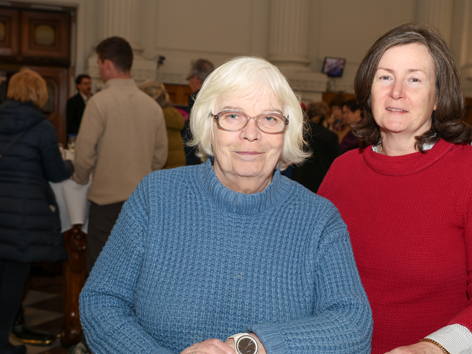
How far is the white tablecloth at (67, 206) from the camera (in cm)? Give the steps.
Edges: (68, 178), (68, 230)
Real span ≈ 34.4 cm
Span in pixels = 230 − 178 = 52 px
Focal length ≈ 510 px
Depth = focal length × real span / span in pixels = 510 × 34.4 / 52 = 337.4 cm
